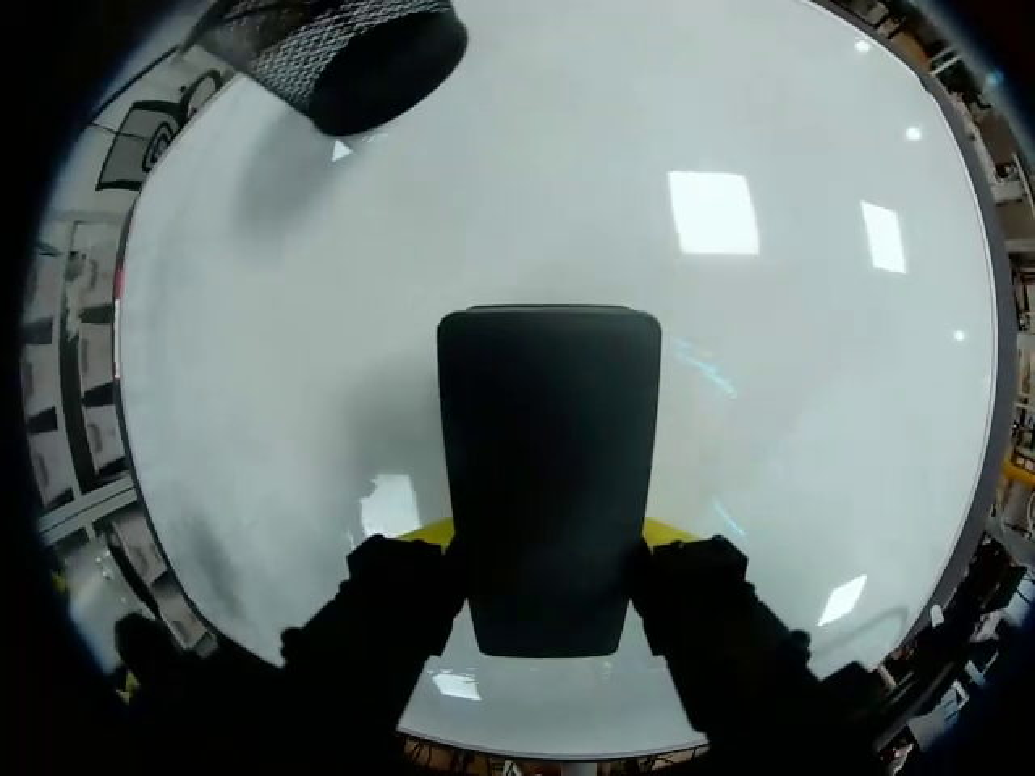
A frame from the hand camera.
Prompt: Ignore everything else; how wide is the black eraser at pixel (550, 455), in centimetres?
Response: 5.0 cm.

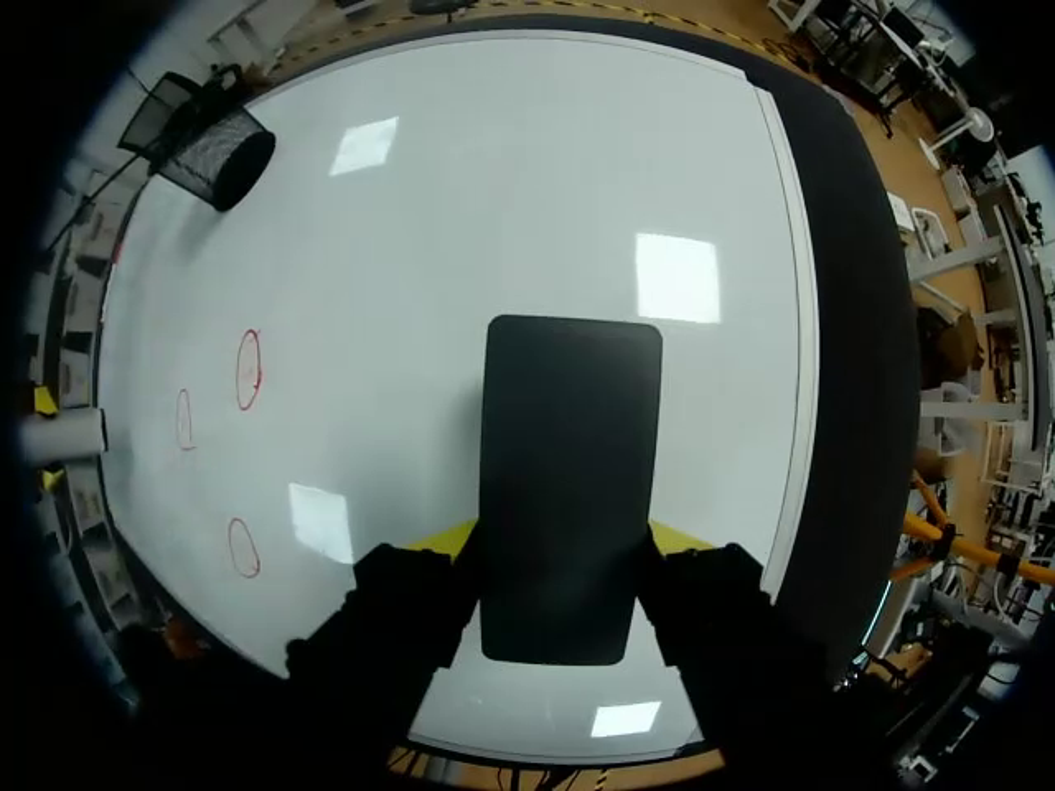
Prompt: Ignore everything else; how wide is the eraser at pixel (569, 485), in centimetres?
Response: 4.6 cm.

